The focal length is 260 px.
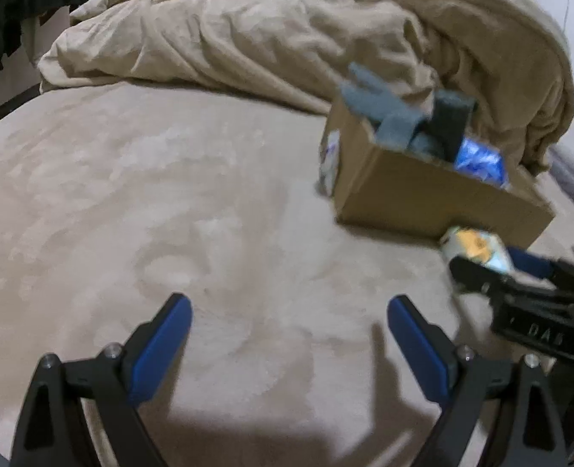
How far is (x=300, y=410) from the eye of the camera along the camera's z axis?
96 mm

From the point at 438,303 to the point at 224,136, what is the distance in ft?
0.775

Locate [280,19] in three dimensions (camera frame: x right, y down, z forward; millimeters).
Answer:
(-10, -304, 281)

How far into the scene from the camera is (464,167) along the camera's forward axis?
7.66 inches

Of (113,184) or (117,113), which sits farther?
(117,113)

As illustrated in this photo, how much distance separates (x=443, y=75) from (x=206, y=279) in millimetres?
461

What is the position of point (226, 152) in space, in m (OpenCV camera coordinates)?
(-0.054, -0.071, 0.219)

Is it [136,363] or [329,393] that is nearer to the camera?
[136,363]

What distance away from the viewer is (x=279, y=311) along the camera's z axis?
0.126 m

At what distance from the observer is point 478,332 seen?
136mm

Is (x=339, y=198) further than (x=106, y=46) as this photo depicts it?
No

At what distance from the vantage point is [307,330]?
122 mm

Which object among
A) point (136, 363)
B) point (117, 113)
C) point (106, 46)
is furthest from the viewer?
point (106, 46)

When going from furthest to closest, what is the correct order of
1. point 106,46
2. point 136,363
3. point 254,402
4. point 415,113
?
point 106,46, point 415,113, point 254,402, point 136,363

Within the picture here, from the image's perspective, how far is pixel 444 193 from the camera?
5.96 inches

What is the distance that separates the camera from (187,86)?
34.7 centimetres

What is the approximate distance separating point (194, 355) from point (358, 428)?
8.3cm

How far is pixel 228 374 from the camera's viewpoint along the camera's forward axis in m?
0.101

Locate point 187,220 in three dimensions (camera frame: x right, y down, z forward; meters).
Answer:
(-0.062, -0.008, 0.155)

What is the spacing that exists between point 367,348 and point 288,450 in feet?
0.211

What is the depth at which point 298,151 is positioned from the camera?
0.242 m

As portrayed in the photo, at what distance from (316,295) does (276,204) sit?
7.2 centimetres

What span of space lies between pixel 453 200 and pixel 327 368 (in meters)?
0.137
